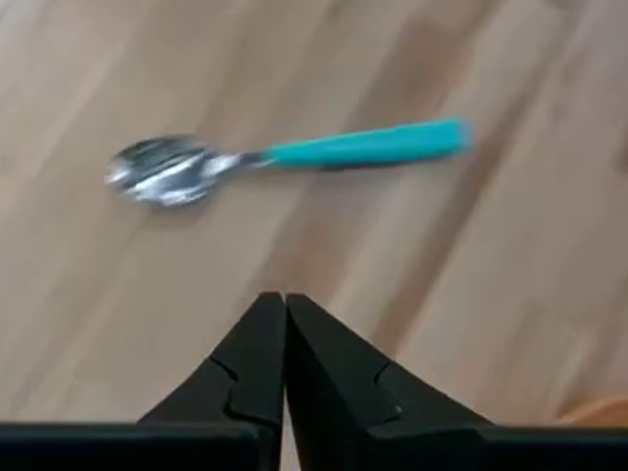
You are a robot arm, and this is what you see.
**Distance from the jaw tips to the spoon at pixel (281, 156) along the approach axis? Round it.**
19 cm

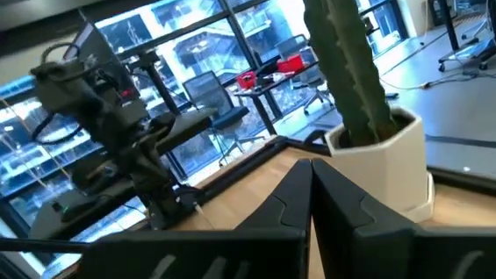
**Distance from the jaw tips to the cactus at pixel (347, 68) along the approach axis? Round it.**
26 cm

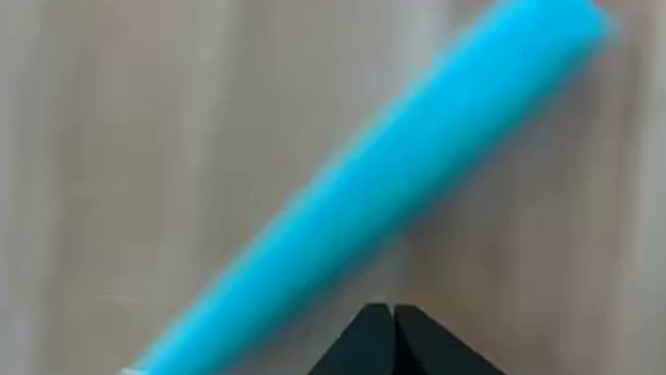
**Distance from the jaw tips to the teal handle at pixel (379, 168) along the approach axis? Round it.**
2 cm

